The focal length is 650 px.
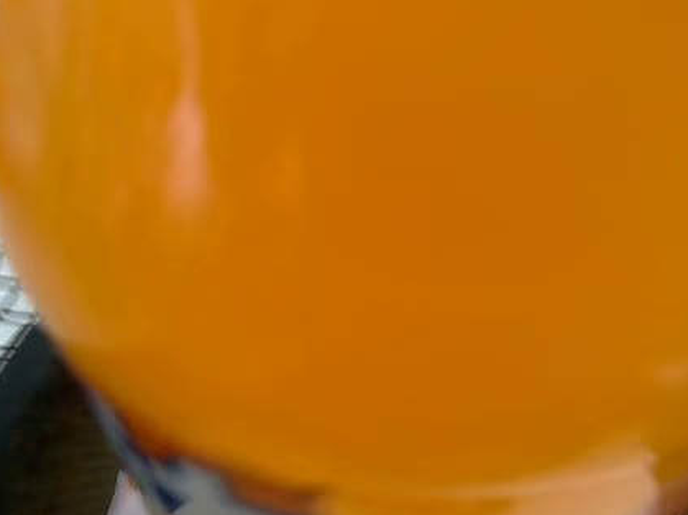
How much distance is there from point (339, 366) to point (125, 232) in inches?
0.80

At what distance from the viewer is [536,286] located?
50 mm

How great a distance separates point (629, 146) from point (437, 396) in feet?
0.077

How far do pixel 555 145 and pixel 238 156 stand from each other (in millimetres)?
23

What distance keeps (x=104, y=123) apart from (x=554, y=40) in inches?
1.36

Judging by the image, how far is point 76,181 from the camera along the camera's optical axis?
0.177 feet

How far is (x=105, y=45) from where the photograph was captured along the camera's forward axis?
0.161 ft

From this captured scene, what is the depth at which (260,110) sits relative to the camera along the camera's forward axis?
0.150 feet

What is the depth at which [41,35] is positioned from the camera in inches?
2.11

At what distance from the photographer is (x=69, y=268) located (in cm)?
5.8

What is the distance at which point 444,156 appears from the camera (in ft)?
0.155

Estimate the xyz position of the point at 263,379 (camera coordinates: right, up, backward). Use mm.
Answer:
(-6, -10, -51)

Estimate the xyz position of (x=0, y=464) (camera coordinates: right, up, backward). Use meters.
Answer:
(-0.032, -0.019, -0.059)

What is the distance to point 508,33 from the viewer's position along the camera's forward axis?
46 millimetres

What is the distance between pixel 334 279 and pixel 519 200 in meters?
0.015

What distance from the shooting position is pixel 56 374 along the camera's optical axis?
0.066 meters

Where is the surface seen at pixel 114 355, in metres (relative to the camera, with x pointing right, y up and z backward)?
(-0.021, -0.009, -0.059)

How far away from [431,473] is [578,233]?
0.022m
